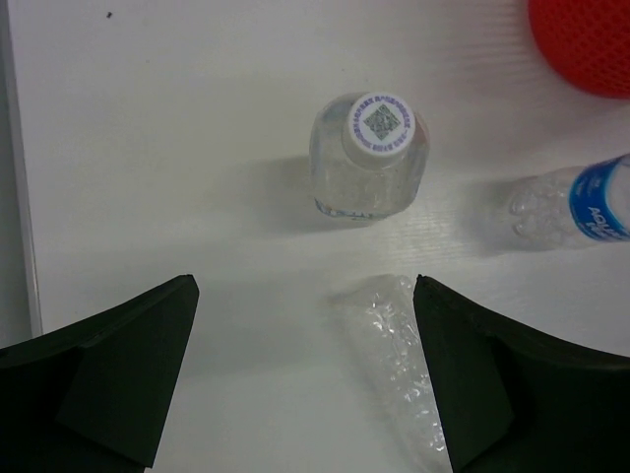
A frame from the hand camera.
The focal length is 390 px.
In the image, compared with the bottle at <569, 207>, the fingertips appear lower.
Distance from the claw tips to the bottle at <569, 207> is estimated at 0.222 m.
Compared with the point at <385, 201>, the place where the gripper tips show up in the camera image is lower.
